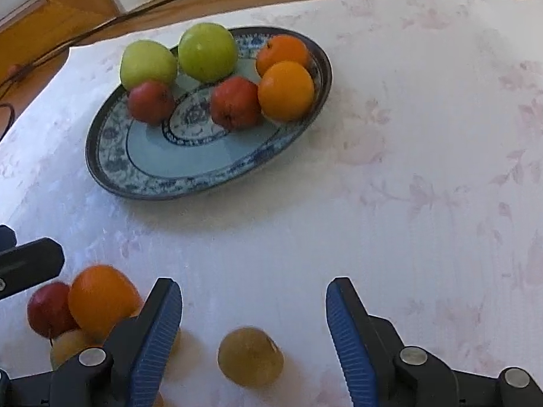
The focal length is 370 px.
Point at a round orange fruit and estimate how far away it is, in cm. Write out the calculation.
Position in the image: (286, 90)
Opposite edges: (258, 91), (314, 91)
Apparent size = 314 − 258 = 56 px
True size ≈ 3.1 cm
Distance from the camera = focal length × true size ÷ apparent size = 370 × 3.1 ÷ 56 = 20.5 cm
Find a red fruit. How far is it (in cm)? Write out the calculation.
Position in the image: (233, 106)
Opposite edges: (210, 106), (258, 100)
Apparent size = √((258 − 210)² + (106 − 100)²) = 48 px
True size ≈ 2.9 cm
Distance from the camera = focal length × true size ÷ apparent size = 370 × 2.9 ÷ 48 = 22.4 cm
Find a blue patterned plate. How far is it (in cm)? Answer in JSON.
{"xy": [184, 157], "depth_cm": 22.3}
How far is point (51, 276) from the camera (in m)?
0.145
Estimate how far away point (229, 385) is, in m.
0.137
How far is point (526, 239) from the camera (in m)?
0.134
